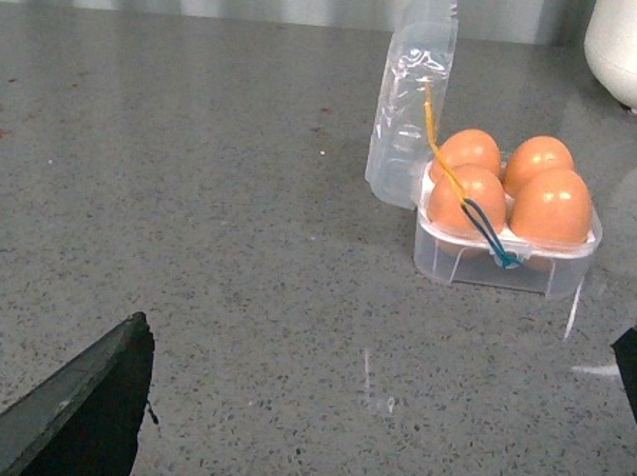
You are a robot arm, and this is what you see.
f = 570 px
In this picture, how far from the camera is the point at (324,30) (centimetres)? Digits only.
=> 74.4
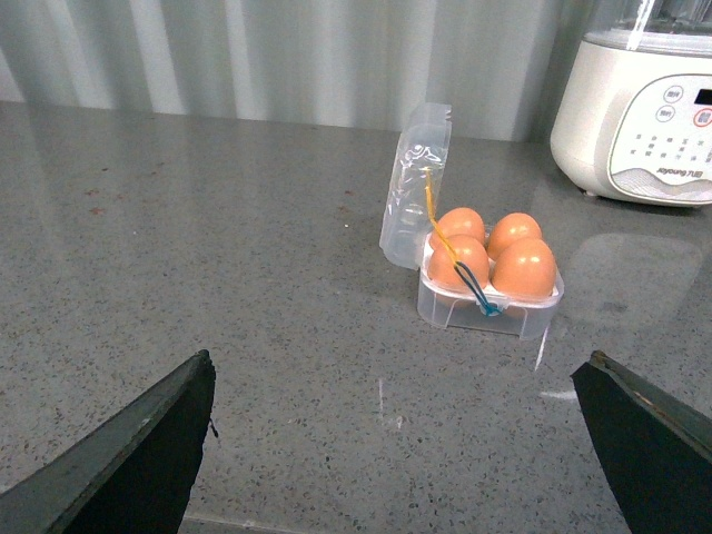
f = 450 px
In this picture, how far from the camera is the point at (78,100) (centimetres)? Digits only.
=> 80.3
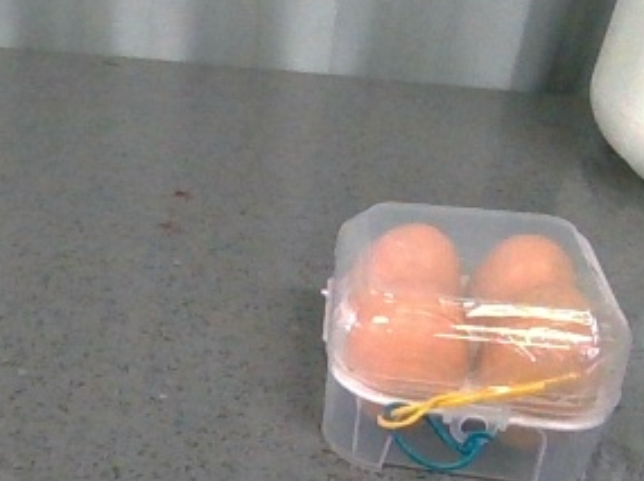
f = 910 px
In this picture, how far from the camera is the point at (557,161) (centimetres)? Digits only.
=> 64.7
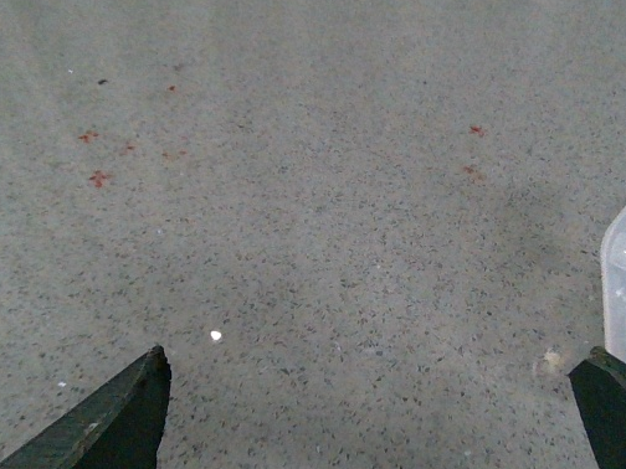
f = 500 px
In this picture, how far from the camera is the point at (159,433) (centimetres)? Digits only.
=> 9.4
